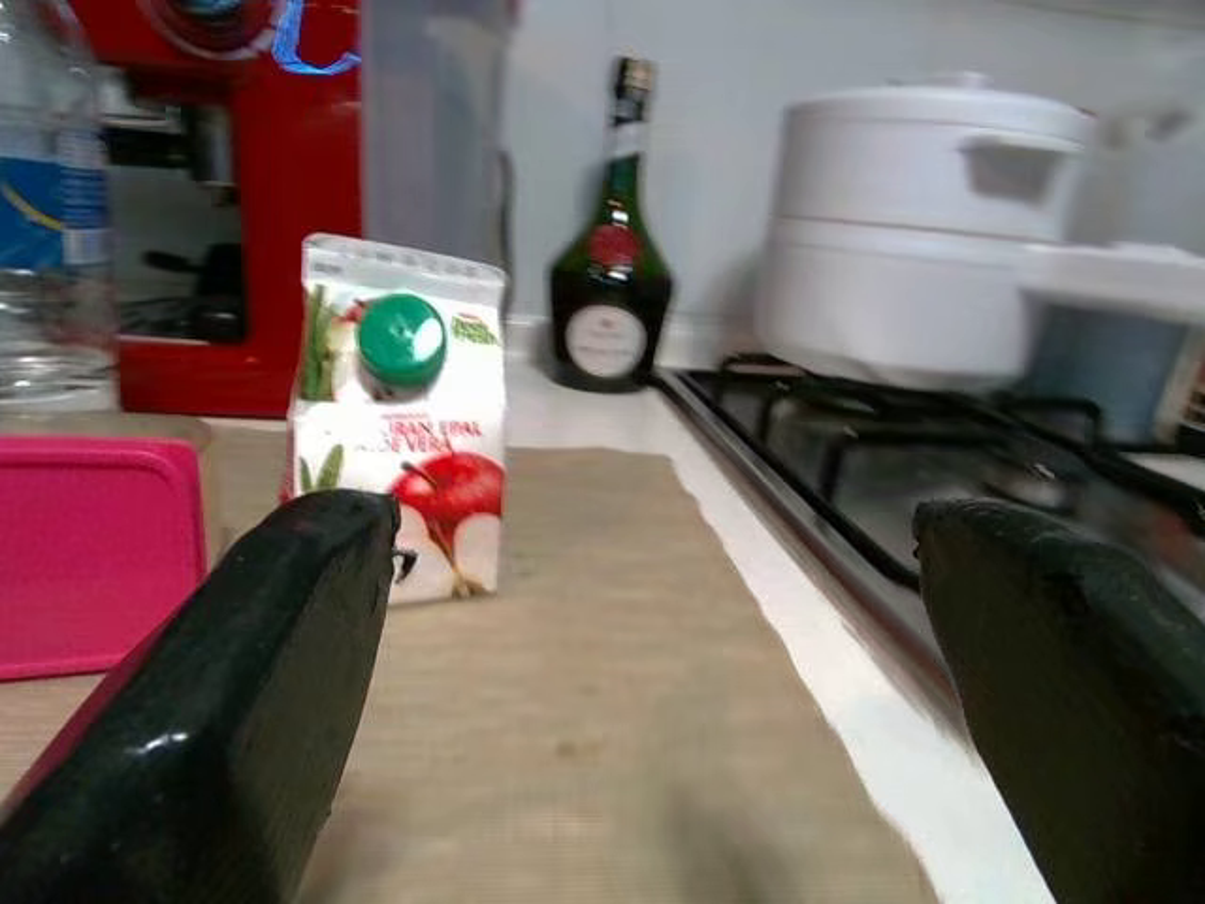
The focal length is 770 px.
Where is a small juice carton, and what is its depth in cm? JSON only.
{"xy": [400, 441], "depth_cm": 23.9}
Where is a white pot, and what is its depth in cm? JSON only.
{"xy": [925, 217], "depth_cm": 43.9}
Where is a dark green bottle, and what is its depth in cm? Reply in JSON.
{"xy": [612, 257], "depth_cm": 56.0}
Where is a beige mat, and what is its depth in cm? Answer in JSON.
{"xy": [584, 697], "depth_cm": 21.4}
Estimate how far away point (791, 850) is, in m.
0.168
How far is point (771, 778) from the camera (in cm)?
19.0
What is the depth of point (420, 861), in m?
0.156
